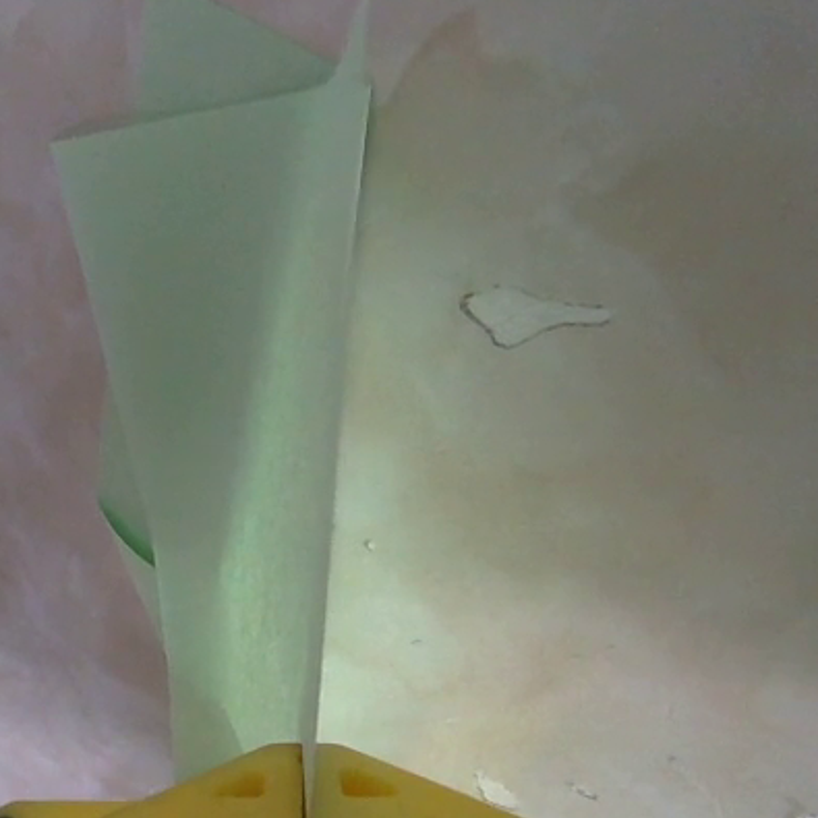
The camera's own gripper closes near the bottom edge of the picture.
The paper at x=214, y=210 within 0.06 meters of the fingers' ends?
no
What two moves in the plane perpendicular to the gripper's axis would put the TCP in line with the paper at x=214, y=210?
left: 0.011 meters, up: 0.057 meters
